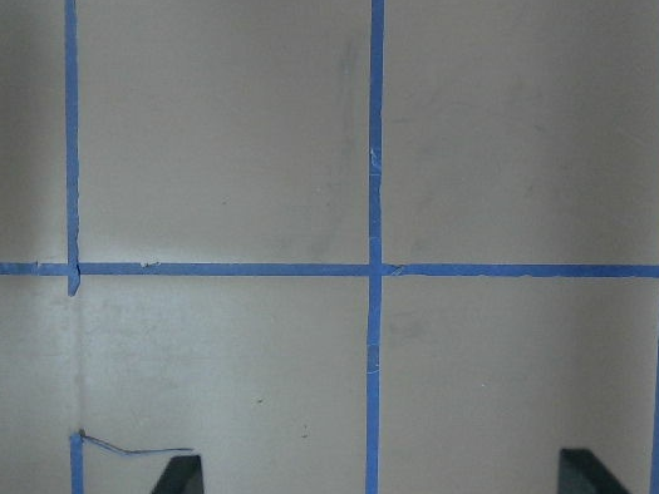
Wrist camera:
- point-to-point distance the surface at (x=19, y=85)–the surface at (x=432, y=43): 13.0 inches.
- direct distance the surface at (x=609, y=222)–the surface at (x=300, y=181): 9.9 inches.
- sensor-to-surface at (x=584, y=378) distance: 18.8 inches.
